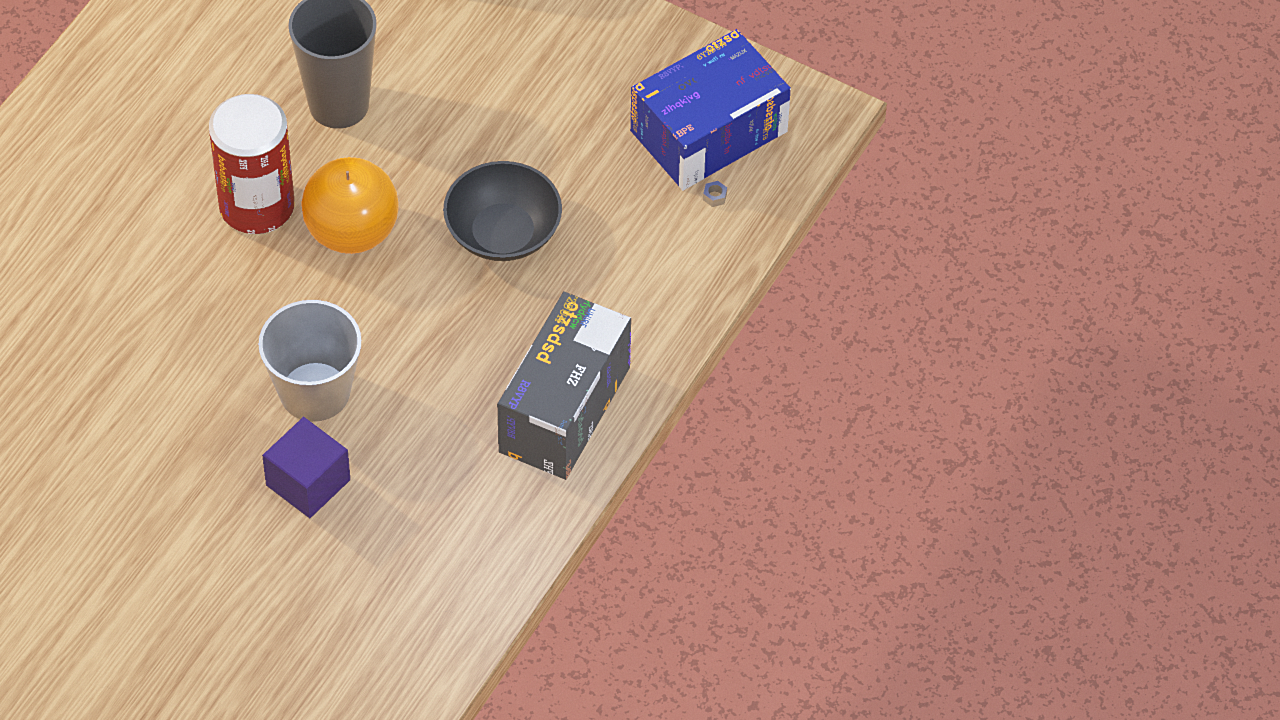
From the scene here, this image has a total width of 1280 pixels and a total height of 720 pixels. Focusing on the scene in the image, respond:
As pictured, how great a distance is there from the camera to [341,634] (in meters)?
3.135

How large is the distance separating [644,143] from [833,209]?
3.728 feet

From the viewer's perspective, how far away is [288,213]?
335.1cm

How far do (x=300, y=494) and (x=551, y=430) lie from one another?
213 mm

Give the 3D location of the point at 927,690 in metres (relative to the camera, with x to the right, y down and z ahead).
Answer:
(0.310, 0.357, 4.169)

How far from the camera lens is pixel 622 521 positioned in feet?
14.043

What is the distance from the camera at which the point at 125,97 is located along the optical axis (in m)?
3.434

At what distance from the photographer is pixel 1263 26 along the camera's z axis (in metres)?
4.683

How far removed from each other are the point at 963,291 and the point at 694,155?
1.158 meters

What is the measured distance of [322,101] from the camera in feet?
11.096

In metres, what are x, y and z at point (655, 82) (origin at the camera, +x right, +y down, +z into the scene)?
(0.014, -0.242, 3.370)

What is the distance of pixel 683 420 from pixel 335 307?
3.871 ft

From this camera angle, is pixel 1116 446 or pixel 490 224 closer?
pixel 490 224

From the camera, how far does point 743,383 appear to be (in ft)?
14.384

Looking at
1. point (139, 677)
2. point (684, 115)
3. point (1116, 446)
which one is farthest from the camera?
point (1116, 446)

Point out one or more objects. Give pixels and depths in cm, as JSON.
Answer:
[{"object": "box", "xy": [709, 109], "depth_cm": 335.5}]

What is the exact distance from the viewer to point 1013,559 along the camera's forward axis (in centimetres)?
426.1

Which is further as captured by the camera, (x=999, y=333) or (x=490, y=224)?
(x=999, y=333)
